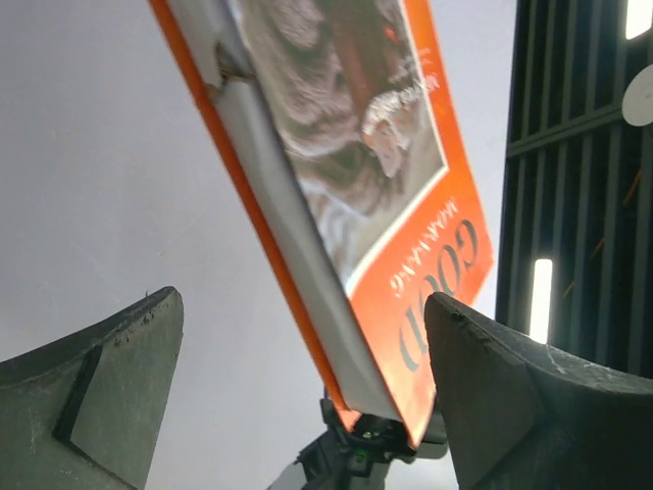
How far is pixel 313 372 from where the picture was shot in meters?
0.766

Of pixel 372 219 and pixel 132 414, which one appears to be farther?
pixel 372 219

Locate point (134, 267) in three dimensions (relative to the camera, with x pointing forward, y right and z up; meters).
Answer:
(0.683, -0.304, -0.036)

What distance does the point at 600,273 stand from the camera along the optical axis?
1821 mm

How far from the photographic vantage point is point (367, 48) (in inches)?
8.32

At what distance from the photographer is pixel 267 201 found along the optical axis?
0.584ft

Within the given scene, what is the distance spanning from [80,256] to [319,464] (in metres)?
0.482

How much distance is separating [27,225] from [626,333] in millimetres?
1965

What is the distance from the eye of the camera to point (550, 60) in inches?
84.48

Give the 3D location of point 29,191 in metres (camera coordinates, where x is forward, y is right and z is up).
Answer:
(0.641, -0.448, 0.081)

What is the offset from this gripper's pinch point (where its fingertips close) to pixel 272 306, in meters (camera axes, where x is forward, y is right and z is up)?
(0.596, -0.083, -0.086)

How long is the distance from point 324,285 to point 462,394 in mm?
87

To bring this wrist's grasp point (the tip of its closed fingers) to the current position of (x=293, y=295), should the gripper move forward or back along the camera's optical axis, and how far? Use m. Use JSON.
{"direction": "forward", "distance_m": 0.051}

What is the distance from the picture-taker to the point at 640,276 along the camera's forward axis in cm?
163.2

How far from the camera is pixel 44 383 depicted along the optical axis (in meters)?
0.071

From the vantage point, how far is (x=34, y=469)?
0.068m

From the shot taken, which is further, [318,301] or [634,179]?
[634,179]

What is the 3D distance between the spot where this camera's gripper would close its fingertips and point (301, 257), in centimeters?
3.9

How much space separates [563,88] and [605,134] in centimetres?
33.8

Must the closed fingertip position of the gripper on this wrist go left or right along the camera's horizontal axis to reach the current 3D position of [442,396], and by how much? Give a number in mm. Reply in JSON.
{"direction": "right", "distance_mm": 43}

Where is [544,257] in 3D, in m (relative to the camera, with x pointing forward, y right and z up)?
(2.094, 1.016, -0.060)

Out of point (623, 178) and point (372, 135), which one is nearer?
point (372, 135)

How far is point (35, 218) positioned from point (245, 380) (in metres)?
0.413

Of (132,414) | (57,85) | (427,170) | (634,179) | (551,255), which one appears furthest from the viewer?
(551,255)

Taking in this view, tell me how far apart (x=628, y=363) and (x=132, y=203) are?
1.819 meters

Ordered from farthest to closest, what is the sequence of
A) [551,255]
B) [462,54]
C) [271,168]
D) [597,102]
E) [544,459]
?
[551,255]
[597,102]
[462,54]
[271,168]
[544,459]

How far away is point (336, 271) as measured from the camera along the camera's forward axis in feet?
0.608
